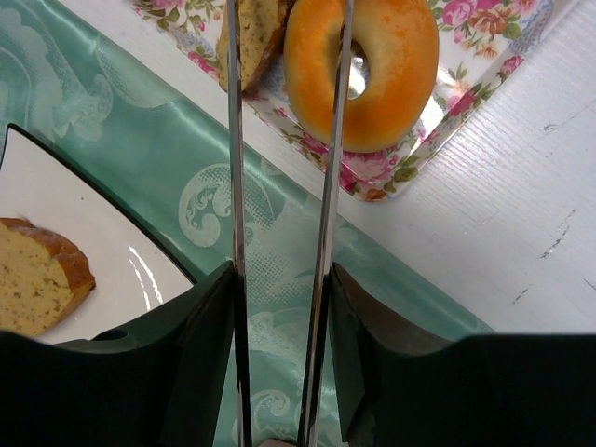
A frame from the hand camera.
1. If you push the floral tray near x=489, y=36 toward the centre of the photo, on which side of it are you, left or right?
Right.
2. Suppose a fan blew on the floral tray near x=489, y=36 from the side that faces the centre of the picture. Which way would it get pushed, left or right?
Right.
